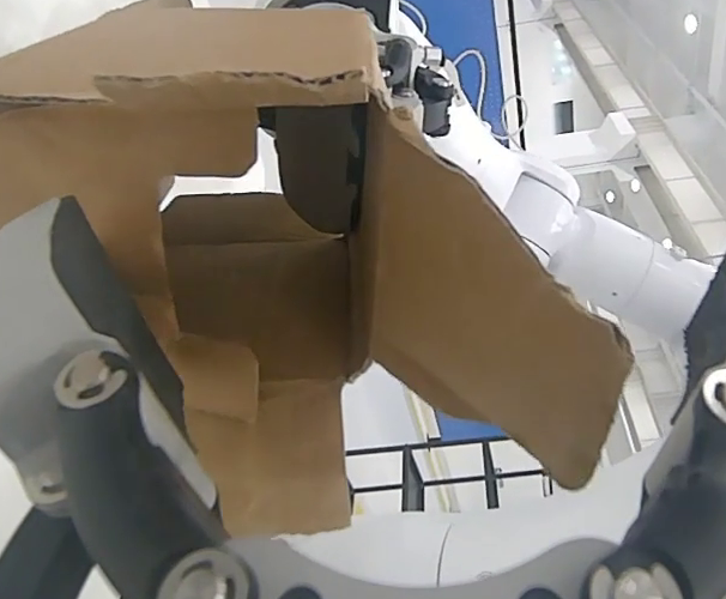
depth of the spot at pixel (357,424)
About 320.4cm.
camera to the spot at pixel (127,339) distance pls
About 9.8cm.
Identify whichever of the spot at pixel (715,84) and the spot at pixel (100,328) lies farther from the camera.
The spot at pixel (715,84).
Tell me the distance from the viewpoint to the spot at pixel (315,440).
About 14.5cm.
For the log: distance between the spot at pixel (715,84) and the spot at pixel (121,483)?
About 633.0cm.
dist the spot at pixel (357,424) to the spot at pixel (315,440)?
About 312.3cm.
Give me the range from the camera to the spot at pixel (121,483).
About 7.4cm.
